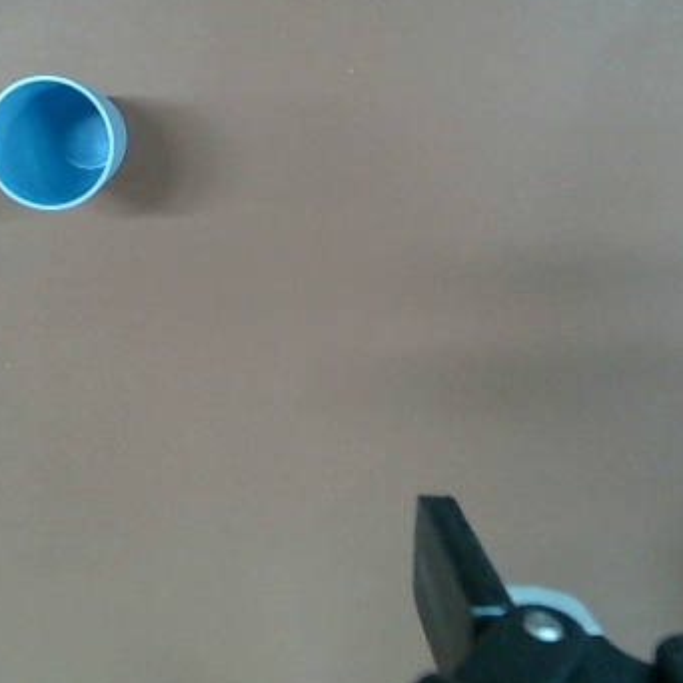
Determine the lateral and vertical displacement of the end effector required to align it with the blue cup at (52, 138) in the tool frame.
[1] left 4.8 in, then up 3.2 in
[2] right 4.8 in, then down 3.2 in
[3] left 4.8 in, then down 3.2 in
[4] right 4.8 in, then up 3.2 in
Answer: [1] left 4.8 in, then up 3.2 in
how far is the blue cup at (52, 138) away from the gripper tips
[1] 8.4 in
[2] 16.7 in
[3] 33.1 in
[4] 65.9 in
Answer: [2] 16.7 in
